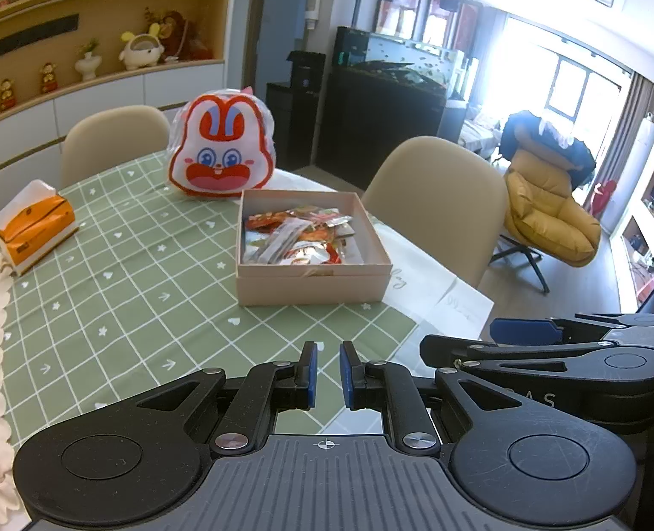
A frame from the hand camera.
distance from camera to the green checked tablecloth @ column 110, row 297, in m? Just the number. 0.367
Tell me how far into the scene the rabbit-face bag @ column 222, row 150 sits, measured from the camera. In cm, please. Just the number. 52.9
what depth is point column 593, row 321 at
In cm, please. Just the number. 13.8
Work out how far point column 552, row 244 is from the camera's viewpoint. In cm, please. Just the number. 150.6
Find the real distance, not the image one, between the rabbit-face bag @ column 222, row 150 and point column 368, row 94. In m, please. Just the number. 1.902
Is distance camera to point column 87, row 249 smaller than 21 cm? No
